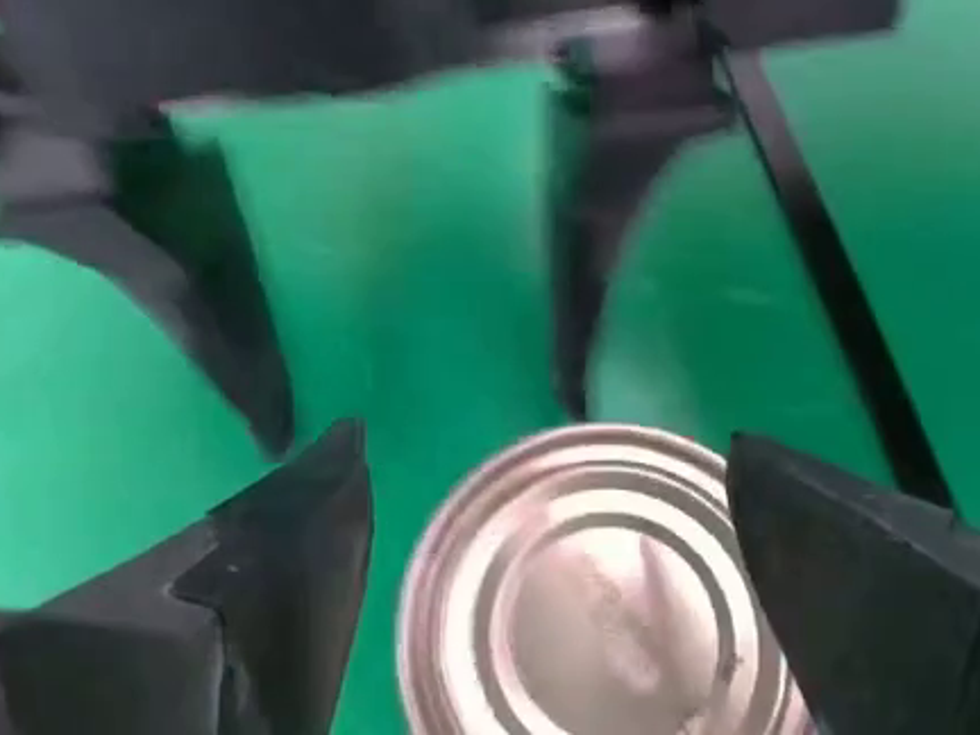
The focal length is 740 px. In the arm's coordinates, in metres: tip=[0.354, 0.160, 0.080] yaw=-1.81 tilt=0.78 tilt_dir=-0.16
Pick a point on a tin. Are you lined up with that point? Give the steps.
Tin: at (590, 597)
Where the gripper would land, going straight down: (556, 524)
Error right in the picture: about 0.007 m
Error up in the picture: about -0.015 m
Picture right, in the arm's axes = (cos(yaw), sin(yaw)) = (cos(-1.81), sin(-1.81)) = (-0.237, -0.972)
Picture up, in the arm's axes = (-sin(yaw), cos(yaw)) = (0.972, -0.237)
Move = error right * picture right + error up * picture up = 0.007 * (-0.237, -0.972) + (-0.015) * (0.972, -0.237) = (-0.016, -0.003) m
Target = tip + move = (0.354, 0.160) + (-0.016, -0.003) = (0.338, 0.157) m
Length of the move = sqrt((-0.016)^2 + (-0.003)^2) = 0.016 m
Lined up (within 0.02 m)? 0.016 < 0.02, so yes
